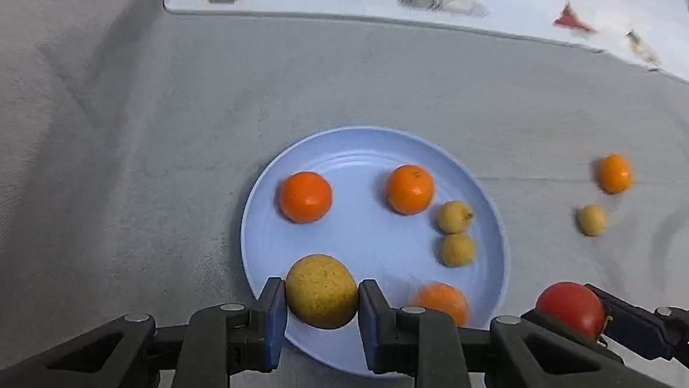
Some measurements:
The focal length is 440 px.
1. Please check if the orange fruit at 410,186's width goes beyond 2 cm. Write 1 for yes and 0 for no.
1
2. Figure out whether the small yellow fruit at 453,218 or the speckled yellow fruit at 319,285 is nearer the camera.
the speckled yellow fruit
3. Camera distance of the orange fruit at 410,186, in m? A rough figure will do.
around 0.33 m
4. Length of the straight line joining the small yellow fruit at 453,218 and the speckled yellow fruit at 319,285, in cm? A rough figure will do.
around 22 cm
